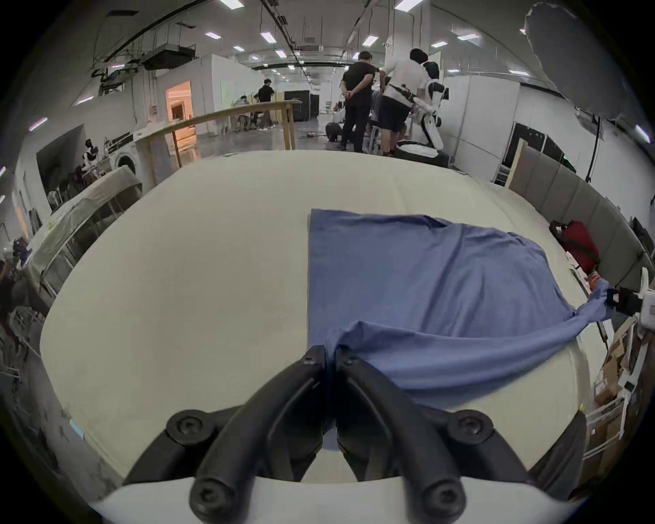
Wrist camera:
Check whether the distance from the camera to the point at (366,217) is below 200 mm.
No
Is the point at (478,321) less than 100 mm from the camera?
No
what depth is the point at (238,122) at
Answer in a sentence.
It's about 4827 mm away.
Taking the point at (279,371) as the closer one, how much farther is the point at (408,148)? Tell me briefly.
About 1837 mm.
